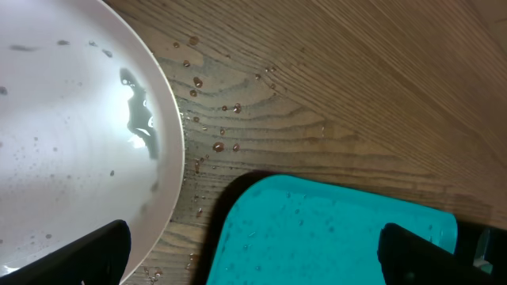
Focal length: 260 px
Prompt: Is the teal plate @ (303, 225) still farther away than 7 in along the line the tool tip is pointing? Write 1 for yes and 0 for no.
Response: 0

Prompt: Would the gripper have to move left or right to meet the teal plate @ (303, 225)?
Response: right

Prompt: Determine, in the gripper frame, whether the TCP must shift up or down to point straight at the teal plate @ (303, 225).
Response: down

